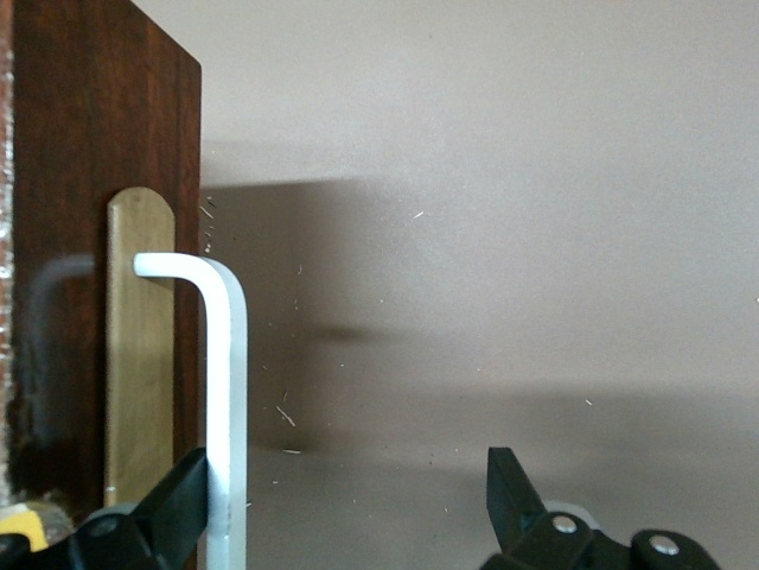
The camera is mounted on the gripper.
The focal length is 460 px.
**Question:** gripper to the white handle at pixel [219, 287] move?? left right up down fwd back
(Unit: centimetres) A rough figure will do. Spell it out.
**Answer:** four centimetres left, six centimetres up and two centimetres back

